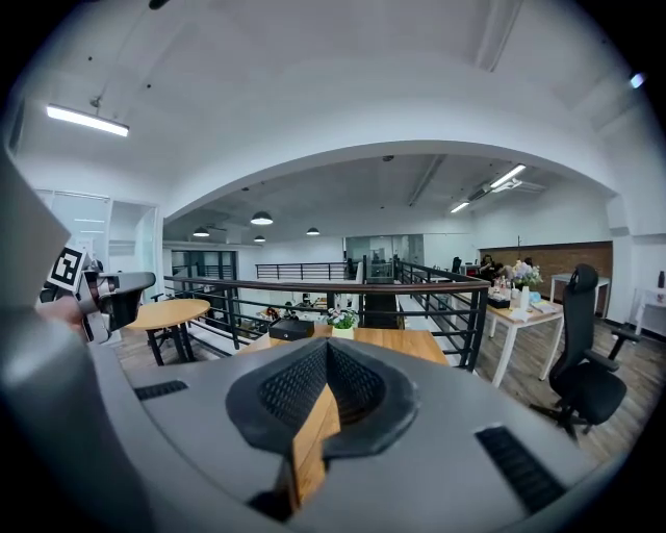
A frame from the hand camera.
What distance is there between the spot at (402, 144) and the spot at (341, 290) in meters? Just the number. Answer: 1.35
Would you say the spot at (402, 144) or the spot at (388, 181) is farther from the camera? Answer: spot at (388, 181)
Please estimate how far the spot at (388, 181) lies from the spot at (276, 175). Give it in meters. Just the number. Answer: 3.96
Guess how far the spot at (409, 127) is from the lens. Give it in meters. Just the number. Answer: 0.99
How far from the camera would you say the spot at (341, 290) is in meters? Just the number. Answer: 1.31
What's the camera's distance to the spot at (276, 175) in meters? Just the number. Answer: 1.54
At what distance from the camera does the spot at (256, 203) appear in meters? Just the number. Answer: 5.46
